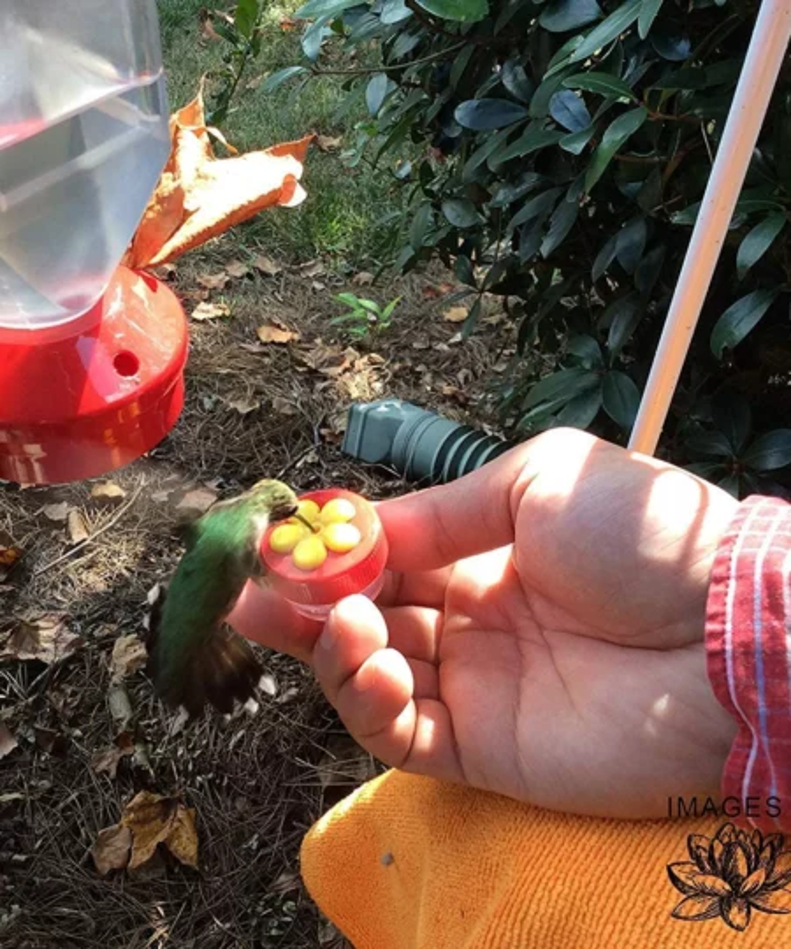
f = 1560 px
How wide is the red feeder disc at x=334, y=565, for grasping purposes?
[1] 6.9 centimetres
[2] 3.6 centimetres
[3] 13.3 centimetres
2
